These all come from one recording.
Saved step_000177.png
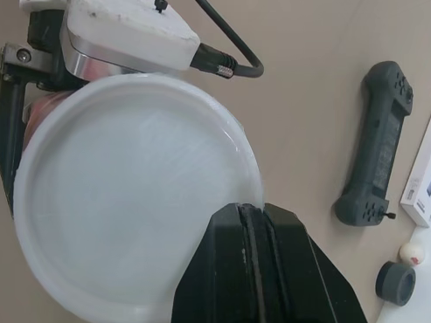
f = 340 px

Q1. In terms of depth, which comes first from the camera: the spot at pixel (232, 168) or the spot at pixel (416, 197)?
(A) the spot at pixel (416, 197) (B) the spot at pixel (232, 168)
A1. B

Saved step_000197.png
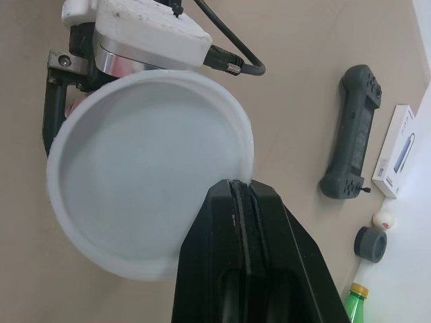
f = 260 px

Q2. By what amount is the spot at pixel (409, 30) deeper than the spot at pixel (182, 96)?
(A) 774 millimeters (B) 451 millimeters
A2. B

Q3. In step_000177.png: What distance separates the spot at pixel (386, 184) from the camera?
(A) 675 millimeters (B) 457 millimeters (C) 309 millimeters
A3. B

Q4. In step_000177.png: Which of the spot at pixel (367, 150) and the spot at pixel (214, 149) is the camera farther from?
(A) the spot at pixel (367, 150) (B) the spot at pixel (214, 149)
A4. A

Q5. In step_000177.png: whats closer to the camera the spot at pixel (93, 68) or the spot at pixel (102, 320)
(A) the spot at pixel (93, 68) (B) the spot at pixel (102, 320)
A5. B

